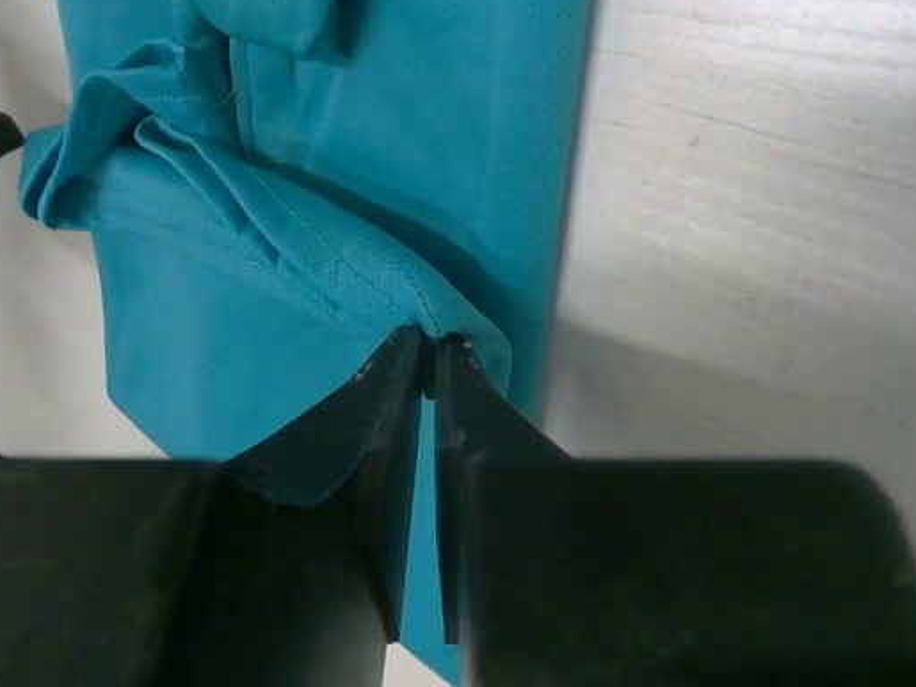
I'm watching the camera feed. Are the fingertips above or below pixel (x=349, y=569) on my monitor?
Above

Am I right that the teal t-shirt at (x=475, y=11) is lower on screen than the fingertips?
No

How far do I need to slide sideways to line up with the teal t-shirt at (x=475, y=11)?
Right: 0.010 metres

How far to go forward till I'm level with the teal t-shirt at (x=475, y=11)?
0.059 metres

